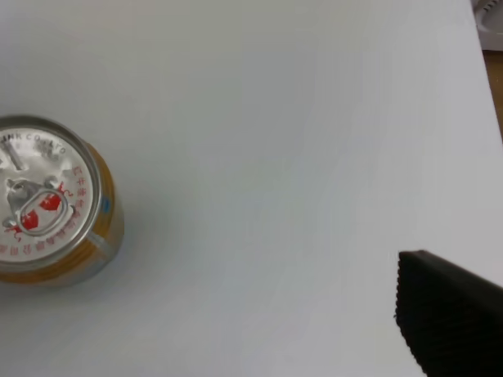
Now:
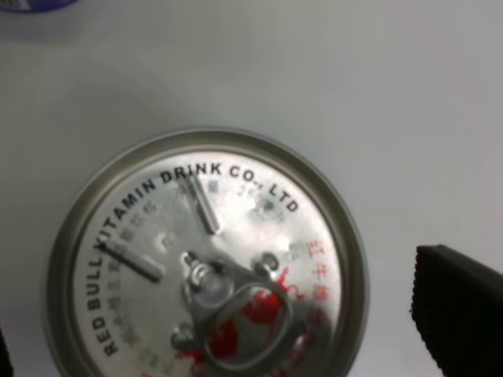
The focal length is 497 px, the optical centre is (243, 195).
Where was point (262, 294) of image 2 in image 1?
[50, 196]
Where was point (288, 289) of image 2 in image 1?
[64, 192]
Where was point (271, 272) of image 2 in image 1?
[54, 184]
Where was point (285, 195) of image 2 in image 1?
[58, 145]
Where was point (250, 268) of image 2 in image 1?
[42, 184]
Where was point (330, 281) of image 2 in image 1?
[86, 185]
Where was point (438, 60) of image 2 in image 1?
[216, 79]
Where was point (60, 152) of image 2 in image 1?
out of view
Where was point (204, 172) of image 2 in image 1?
[13, 138]
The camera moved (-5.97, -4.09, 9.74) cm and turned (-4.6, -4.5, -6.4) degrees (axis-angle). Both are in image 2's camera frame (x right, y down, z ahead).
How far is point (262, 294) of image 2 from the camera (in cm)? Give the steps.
Match in image 1: (50, 196)
Lens distortion: small
Corrected for the turn = (50, 196) rotated by (4.6, 4.5, 6.4) degrees = (96, 138)
Parallax in x = 96 - 262 = -166 px
Pixels from centre = 96 - 243 = -147 px
Depth = (focal length * move right - pixels from centre * move ahead) / parallax = (497 * (-5.97) - (-147) * 9.74) / (-166) = (-2967.09 - (-1431.78)) / (-166) = -1535.31 / (-166) = 9.2 cm
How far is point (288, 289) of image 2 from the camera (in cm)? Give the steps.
Match in image 1: (64, 192)
Lens distortion: small
Corrected for the turn = (64, 192) rotated by (4.6, 4.5, 6.4) degrees = (110, 135)
Parallax in x = 110 - 288 = -178 px
Pixels from centre = 110 - 243 = -133 px
Depth = (focal length * move right - pixels from centre * move ahead) / parallax = (497 * (-5.97) - (-133) * 9.74) / (-178) = (-2967.09 - (-1295.42)) / (-178) = -1671.67 / (-178) = 9.4 cm
